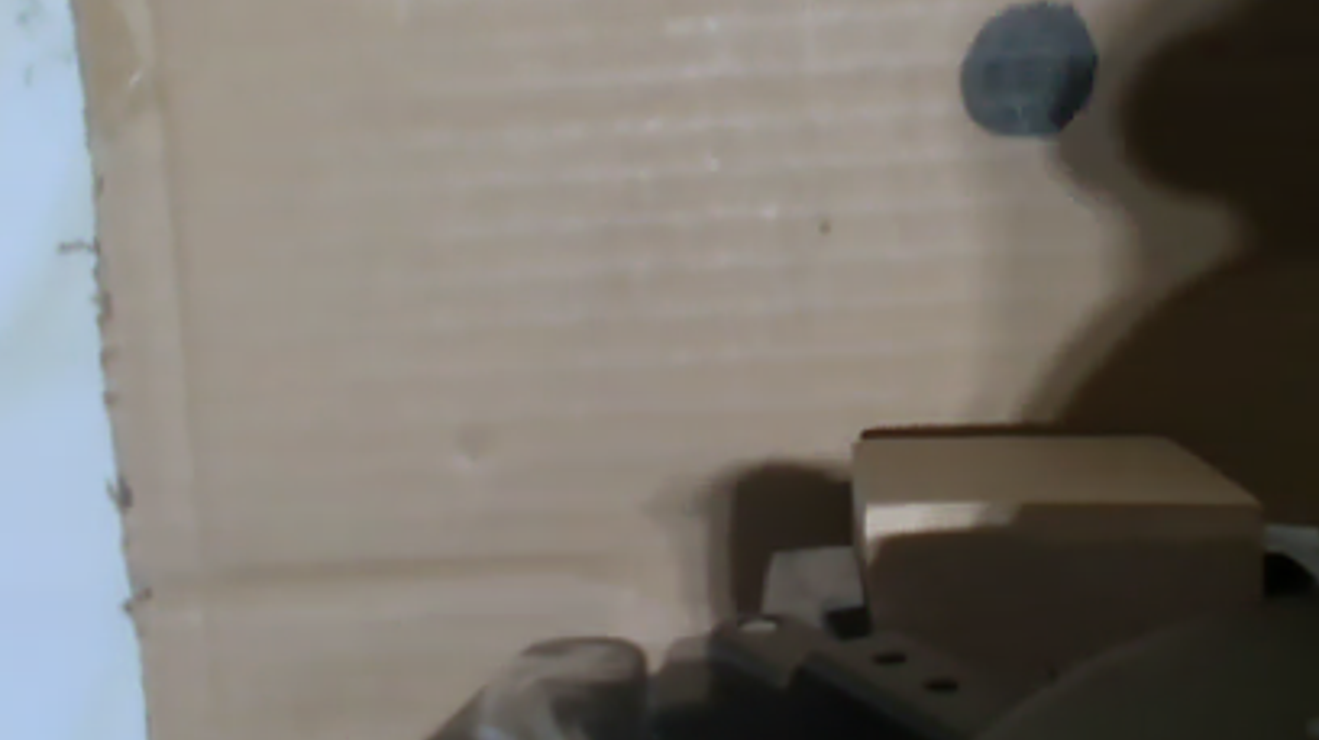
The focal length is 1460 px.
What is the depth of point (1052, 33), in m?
0.236
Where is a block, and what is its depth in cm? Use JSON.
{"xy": [1052, 528], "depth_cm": 16.5}
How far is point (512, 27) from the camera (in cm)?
24.1
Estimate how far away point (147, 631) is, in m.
0.255
